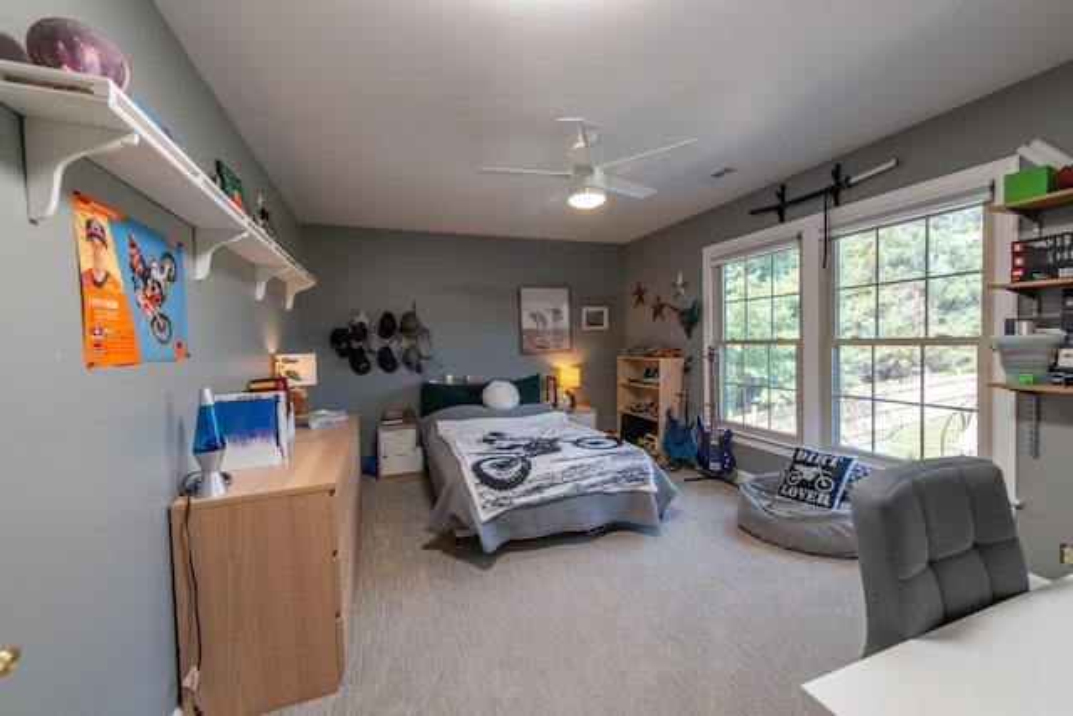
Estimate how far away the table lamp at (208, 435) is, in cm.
152.0
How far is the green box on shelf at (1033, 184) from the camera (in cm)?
199.6
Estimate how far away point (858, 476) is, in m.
2.85
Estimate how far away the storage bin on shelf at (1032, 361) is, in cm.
201.0
